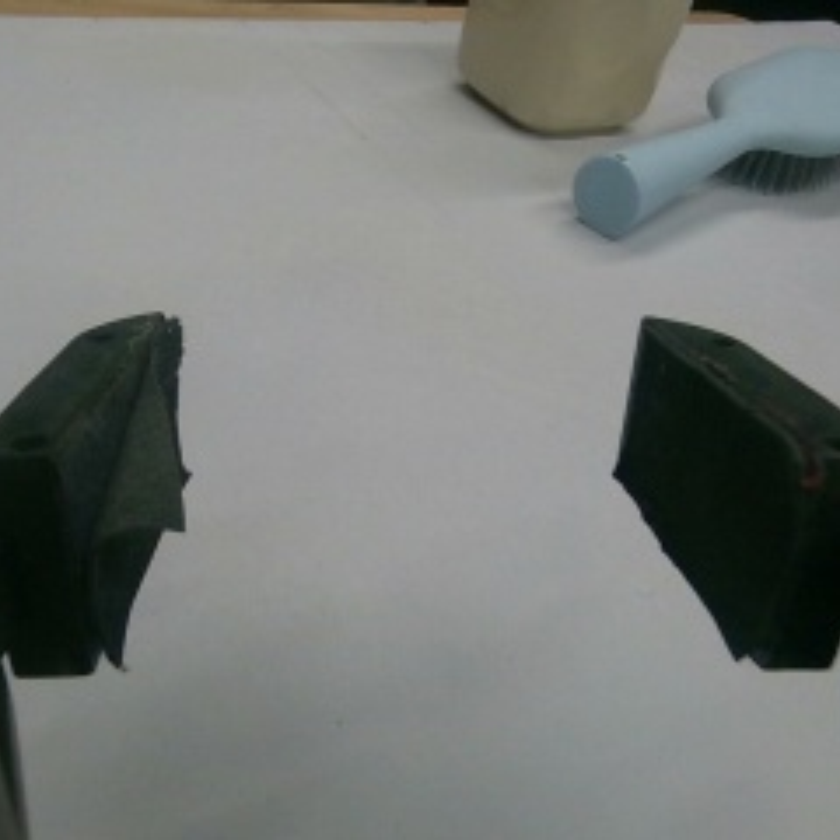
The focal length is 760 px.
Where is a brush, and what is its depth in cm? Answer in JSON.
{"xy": [803, 106], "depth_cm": 33.2}
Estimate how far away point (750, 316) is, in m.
0.27
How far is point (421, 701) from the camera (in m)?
0.14
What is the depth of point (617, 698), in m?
0.15
